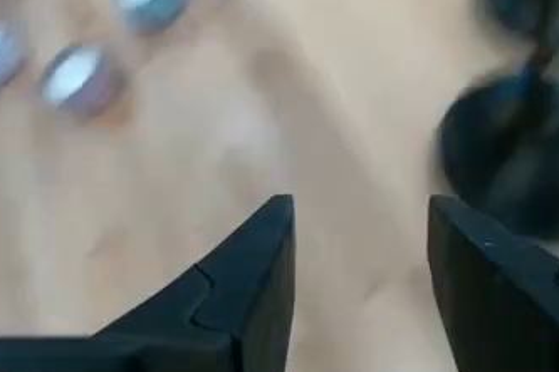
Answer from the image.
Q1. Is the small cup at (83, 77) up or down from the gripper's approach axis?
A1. Down.

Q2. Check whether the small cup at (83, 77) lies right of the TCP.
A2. Nope

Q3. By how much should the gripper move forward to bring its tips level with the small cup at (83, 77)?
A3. Roughly 13.8 inches.

